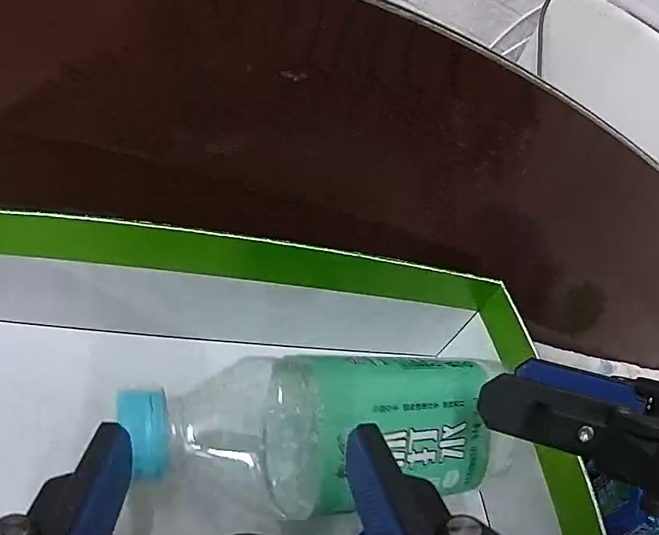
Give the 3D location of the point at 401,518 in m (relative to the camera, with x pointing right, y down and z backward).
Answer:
(0.015, 0.046, -0.082)

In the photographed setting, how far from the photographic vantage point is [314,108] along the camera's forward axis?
174mm

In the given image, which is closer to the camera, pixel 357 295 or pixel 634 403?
pixel 634 403

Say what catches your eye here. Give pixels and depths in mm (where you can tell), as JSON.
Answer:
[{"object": "green-rimmed white cardboard box", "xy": [165, 247], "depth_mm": 168}, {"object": "clear green-labelled plastic bottle", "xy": [323, 440]}]

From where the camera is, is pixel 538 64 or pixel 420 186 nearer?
pixel 420 186

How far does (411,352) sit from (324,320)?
0.202 ft

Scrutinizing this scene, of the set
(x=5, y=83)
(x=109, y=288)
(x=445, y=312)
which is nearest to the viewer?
(x=5, y=83)

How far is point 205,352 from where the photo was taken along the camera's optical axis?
0.207 metres

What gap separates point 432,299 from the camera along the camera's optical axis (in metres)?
0.226

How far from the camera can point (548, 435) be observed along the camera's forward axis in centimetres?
14.5

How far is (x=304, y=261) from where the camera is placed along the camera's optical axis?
0.189 metres

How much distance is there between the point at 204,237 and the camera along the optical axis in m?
0.169

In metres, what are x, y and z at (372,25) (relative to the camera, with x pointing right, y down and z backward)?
(0.018, -0.084, -0.154)

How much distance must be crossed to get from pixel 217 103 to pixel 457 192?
4.45 inches

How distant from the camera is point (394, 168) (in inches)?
7.89

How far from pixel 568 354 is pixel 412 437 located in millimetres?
181

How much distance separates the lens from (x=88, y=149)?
162 mm

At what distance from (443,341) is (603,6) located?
514 millimetres
